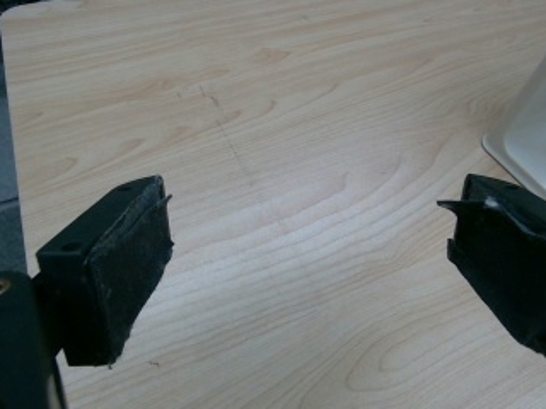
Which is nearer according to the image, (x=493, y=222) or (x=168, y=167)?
(x=493, y=222)

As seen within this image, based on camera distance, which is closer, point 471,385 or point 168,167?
point 471,385

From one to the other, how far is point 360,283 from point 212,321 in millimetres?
93

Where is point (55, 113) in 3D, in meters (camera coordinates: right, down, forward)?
(-0.178, -0.075, 0.307)

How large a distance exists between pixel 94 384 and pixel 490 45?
1.539ft

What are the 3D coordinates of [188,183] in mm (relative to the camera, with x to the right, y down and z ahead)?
(-61, -15, 271)

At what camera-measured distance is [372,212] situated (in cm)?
26.1

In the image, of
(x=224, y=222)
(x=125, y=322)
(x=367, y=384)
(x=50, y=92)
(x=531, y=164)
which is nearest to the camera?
(x=125, y=322)

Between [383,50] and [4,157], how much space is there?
1.246 meters

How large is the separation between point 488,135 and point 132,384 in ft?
1.023

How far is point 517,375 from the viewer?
20.1cm

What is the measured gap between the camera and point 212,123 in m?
0.307

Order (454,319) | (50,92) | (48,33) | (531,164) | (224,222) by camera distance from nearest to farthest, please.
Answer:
1. (454,319)
2. (224,222)
3. (531,164)
4. (50,92)
5. (48,33)

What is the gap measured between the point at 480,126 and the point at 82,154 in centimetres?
32.9

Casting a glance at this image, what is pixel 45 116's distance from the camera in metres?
0.305

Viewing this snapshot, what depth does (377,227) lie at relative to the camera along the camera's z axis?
9.99 inches

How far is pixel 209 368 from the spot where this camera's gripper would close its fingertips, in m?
0.130

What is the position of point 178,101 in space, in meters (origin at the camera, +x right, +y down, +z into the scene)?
(-0.081, -0.089, 0.320)

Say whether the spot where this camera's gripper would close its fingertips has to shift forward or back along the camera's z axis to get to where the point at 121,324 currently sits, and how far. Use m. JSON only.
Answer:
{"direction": "back", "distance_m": 0.033}

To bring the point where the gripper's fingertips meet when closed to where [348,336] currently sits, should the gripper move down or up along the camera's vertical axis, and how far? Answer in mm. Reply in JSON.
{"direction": "down", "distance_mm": 70}

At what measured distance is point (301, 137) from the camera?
0.989 feet

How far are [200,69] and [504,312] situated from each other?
32.8cm

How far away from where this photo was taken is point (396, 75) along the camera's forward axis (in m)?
0.353

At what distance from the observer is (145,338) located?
8.19 inches

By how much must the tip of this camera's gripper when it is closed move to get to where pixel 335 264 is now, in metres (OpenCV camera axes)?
(0.025, 0.033, 0.125)

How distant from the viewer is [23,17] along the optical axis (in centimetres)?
38.5

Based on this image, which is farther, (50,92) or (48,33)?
(48,33)
